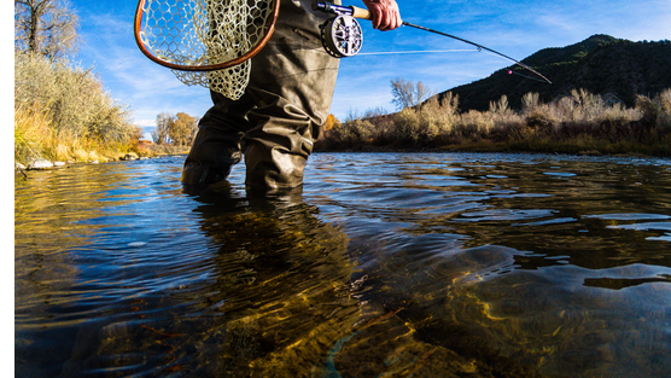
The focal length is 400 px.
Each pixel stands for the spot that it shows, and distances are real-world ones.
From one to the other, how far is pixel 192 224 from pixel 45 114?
17470mm

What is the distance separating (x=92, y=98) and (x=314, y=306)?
2209 centimetres

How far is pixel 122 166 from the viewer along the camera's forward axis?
10803mm

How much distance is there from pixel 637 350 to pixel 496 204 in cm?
187

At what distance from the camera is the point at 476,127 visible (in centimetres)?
1924

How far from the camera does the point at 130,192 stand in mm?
3983

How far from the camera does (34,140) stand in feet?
34.2

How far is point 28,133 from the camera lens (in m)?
10.2

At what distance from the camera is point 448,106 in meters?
21.8

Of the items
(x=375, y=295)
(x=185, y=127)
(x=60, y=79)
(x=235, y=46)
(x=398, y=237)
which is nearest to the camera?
(x=375, y=295)

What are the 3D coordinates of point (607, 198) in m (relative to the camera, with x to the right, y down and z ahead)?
(2.00, 0.07, 2.81)

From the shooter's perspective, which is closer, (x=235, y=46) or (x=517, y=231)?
(x=517, y=231)

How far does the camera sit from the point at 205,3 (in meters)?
3.03

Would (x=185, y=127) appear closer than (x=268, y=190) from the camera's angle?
No

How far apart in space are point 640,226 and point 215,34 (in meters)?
2.96

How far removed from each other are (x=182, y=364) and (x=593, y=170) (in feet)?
20.9

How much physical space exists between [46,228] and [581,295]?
2.60 m

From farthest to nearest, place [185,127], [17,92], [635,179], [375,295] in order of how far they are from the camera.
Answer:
[185,127]
[17,92]
[635,179]
[375,295]

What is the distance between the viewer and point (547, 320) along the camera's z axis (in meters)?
0.94

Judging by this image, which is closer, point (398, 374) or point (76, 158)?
point (398, 374)

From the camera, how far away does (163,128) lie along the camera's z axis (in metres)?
36.1

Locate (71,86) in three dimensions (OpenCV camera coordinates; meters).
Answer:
(-11.51, -4.51, 18.27)

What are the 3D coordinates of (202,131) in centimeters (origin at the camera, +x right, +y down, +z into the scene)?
(-128, -56, 396)
